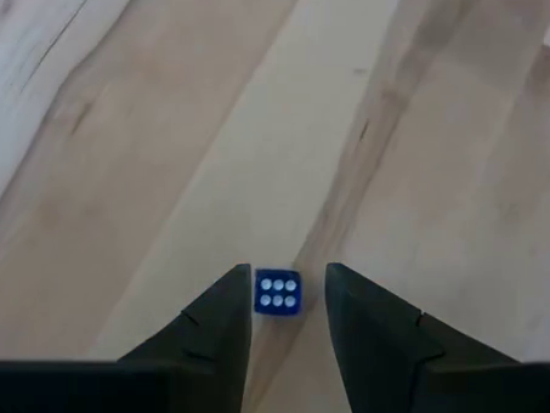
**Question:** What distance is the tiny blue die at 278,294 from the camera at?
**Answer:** It's 11.6 centimetres away.

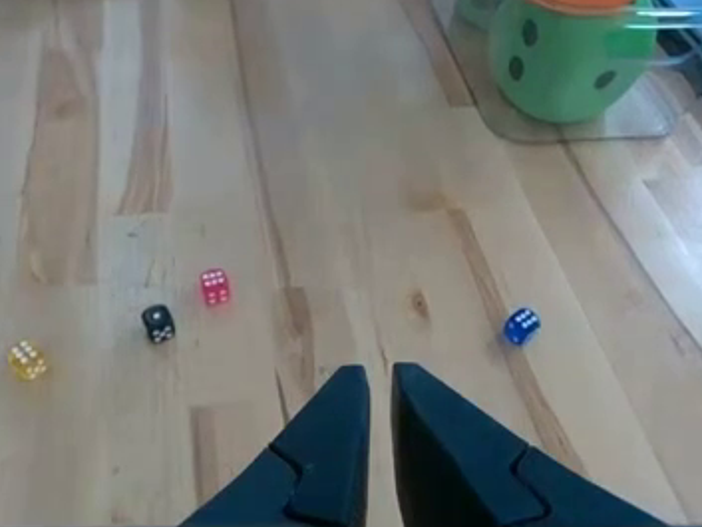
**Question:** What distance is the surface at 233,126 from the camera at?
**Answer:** It's 43.4 centimetres away.

